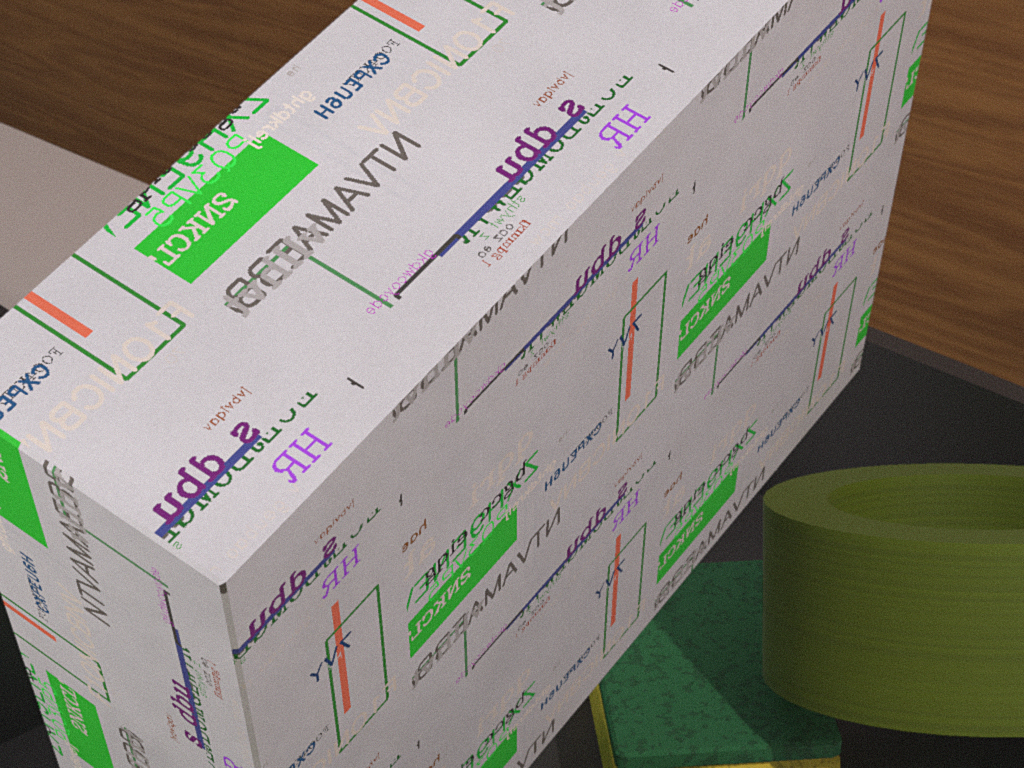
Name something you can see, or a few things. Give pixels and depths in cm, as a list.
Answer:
- sponge (706, 687): 63.8 cm

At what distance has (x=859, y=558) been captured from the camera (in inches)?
22.66

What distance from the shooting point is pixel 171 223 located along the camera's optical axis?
0.389m

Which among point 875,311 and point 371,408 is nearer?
point 371,408

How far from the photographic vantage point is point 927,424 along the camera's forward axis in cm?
71.8

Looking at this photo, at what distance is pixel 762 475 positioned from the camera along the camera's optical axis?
1.864 ft

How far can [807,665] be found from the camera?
23.33 inches

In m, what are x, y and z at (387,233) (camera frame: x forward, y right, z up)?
(0.388, -0.021, 0.025)

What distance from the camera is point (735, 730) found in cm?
62.0

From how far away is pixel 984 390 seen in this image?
0.696 metres

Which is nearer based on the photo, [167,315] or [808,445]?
[167,315]

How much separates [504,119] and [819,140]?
0.096 metres

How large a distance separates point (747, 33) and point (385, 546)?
0.112m

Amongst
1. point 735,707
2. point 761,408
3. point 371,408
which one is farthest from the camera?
point 735,707

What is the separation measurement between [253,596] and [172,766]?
0.079 m

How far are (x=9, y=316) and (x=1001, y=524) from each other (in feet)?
1.161

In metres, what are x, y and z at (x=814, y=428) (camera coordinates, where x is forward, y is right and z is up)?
(0.755, 0.098, -0.014)

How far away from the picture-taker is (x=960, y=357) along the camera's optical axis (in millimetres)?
1054
